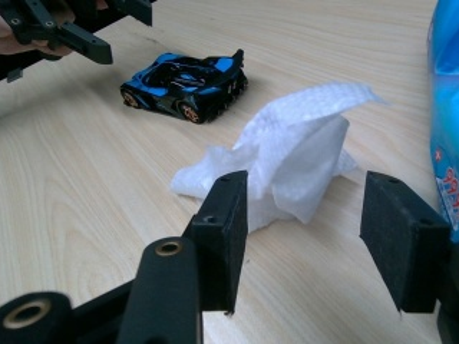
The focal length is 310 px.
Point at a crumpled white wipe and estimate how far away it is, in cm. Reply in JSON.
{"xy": [294, 151], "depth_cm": 13.6}
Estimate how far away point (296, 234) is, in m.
0.173
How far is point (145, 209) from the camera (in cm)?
21.5
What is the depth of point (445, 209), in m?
0.149
